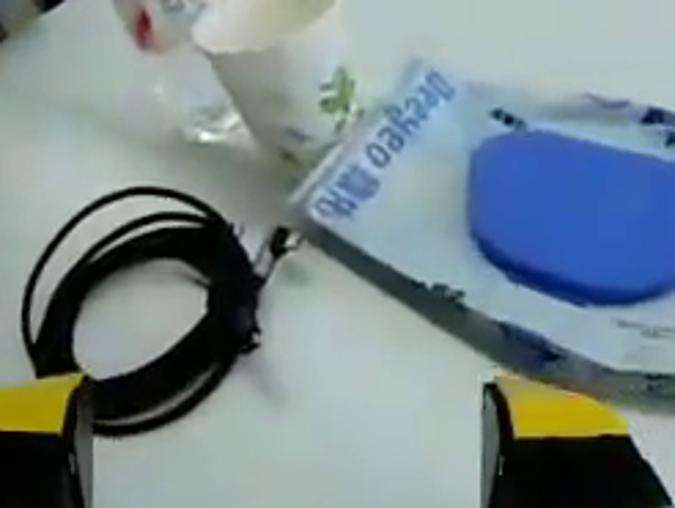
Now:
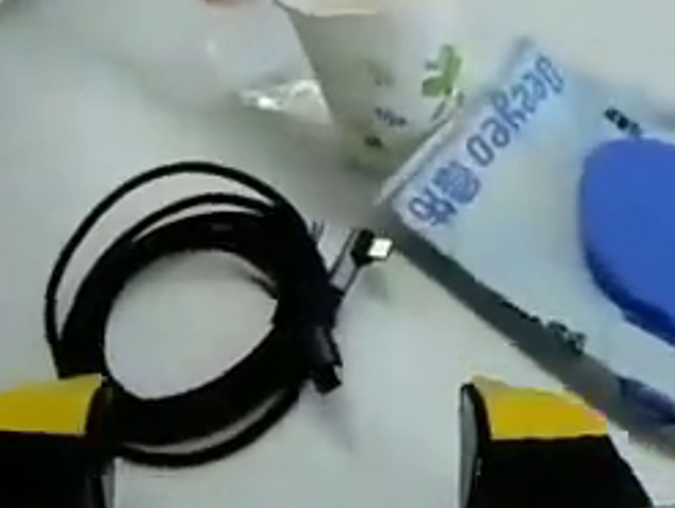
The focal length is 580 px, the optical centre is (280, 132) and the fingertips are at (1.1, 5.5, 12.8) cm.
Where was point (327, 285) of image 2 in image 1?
[250, 274]
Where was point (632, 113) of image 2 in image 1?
[516, 111]
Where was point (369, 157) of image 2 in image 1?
[285, 170]
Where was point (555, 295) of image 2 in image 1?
[445, 265]
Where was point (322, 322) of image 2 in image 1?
[246, 304]
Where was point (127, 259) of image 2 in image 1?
[87, 275]
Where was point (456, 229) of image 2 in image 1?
[358, 220]
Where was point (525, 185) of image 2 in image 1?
[418, 179]
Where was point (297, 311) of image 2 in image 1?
[225, 297]
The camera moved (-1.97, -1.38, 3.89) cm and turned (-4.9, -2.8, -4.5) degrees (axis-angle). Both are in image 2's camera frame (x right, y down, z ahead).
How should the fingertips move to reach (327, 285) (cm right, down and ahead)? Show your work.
In image 1: (250, 274)
Lens distortion: small
With the camera's turn undone = (250, 274) rotated by (4.9, 2.8, 4.5) degrees = (270, 221)
Parallax in y = 221 - 285 = -64 px
Pixels from centre = 221 - 132 = 89 px
Depth = (focal length * move down - pixels from centre * move ahead) / parallax = (580 * (-1.38) - 89 * 3.89) / (-64) = (-800.4 - 346.21) / (-64) = -1146.61 / (-64) = 17.9 cm
Right of the camera: about 1.5 cm
Down from the camera: about 4.9 cm
Offset = (right, down, depth) - fingertips = (1.5, 4.9, 17.9) - (1.1, 5.5, 12.8) = (0.4, -0.6, 5.1) cm
Between the fingers? no
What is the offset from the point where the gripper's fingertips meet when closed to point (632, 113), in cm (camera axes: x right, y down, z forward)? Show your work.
In image 1: (516, 111)
Lens distortion: too large to triangulate
Estimated depth: about 20.0 cm
Right of the camera: about 14.0 cm
Down from the camera: about -0.7 cm
Offset = (right, down, depth) - fingertips = (14.0, -0.7, 20.0) - (1.1, 5.5, 12.8) = (12.9, -6.2, 7.2) cm
Between the fingers? no
